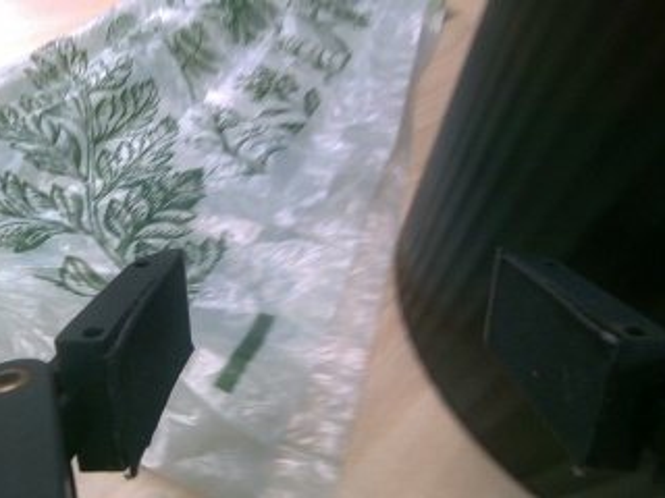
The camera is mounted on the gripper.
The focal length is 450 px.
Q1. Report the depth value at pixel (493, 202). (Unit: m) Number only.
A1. 0.118

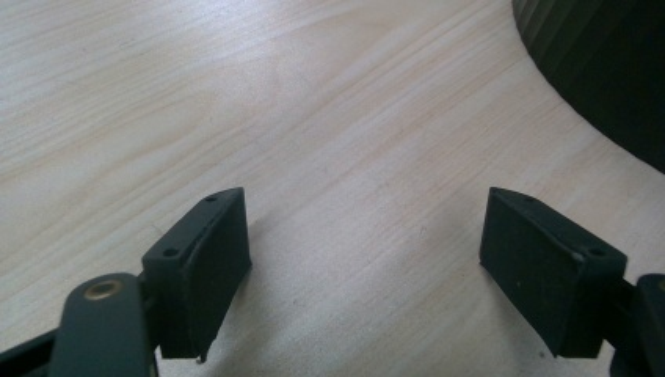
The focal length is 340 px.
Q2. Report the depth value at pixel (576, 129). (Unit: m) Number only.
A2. 0.127

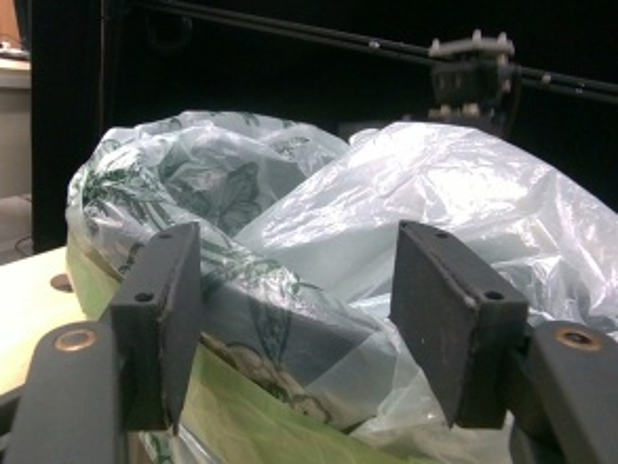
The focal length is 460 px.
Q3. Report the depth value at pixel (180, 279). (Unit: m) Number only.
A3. 0.080

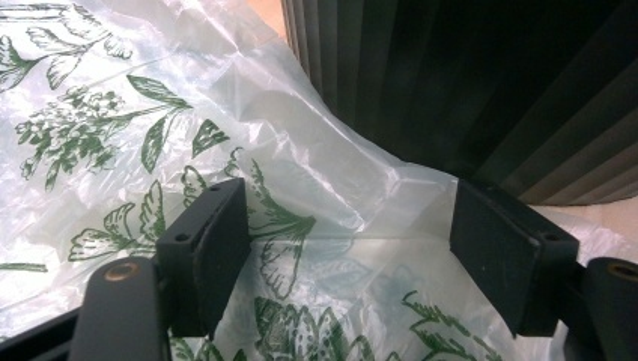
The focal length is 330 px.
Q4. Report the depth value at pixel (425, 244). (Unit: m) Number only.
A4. 0.091

